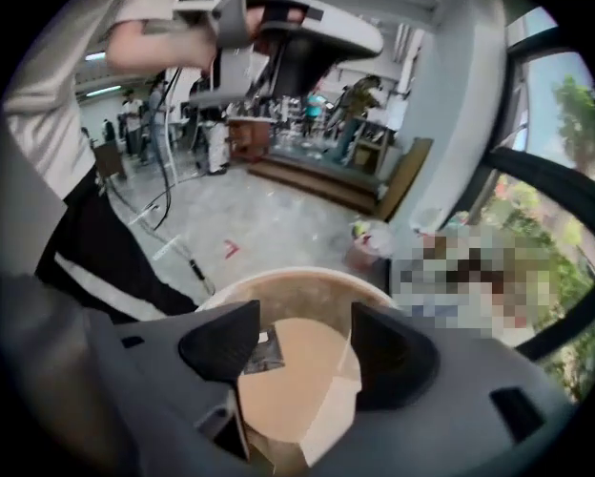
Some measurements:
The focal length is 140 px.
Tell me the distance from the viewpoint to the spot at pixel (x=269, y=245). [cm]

106.4

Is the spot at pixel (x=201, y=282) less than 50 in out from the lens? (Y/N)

Y.

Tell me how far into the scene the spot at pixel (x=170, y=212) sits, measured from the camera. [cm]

114.3

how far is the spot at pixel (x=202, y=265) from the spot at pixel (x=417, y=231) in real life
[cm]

139.3

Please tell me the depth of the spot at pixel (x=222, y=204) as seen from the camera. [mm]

1327

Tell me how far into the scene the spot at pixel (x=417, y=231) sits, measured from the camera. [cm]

72.5

